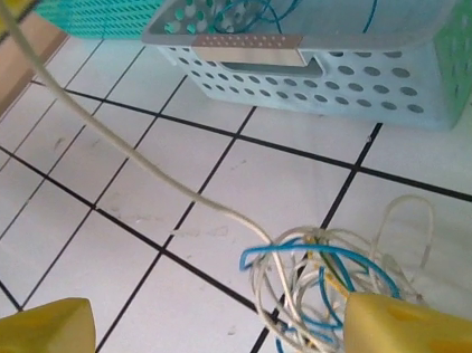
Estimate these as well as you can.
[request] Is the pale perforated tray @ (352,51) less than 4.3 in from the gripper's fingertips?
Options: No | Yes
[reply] No
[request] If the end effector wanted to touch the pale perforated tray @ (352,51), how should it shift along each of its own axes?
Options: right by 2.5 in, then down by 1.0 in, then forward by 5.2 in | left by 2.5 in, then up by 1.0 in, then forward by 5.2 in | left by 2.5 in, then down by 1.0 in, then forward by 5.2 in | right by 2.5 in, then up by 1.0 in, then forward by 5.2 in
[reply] right by 2.5 in, then up by 1.0 in, then forward by 5.2 in
